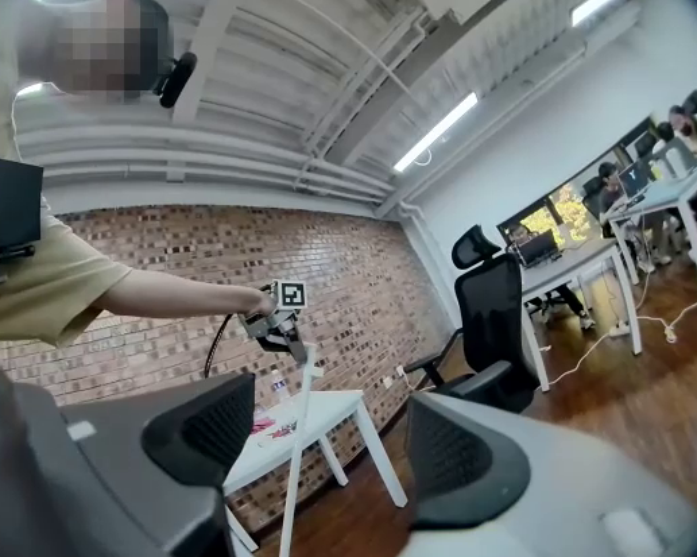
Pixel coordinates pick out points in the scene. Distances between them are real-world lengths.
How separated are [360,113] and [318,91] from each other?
0.559 metres

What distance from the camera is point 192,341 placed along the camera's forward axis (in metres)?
0.963

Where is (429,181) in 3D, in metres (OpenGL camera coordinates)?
(1.283, 1.503, -2.940)

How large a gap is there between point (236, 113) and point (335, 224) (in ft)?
5.130

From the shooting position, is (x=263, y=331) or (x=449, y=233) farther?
(x=449, y=233)

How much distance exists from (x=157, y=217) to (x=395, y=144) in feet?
9.850

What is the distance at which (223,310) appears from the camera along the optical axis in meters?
0.348

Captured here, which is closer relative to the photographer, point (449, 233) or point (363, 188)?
point (363, 188)

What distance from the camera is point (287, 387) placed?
1229mm

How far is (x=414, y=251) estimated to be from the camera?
3689 millimetres

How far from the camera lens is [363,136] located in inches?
75.90

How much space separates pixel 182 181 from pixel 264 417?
189.8cm

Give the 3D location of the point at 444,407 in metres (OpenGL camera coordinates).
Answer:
(0.041, -0.053, -0.073)

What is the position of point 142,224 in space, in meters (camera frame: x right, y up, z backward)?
(-1.417, 0.382, -0.977)

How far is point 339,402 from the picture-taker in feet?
2.783

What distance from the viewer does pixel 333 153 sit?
2.176 m

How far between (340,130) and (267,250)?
1.323m

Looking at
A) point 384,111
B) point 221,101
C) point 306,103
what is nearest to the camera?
point 221,101

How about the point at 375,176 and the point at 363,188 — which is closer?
the point at 363,188

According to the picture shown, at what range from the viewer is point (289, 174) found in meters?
1.742

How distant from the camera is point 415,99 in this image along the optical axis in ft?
6.454

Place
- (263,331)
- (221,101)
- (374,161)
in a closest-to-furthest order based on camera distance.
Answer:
(263,331)
(221,101)
(374,161)

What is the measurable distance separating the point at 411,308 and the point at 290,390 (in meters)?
1.966
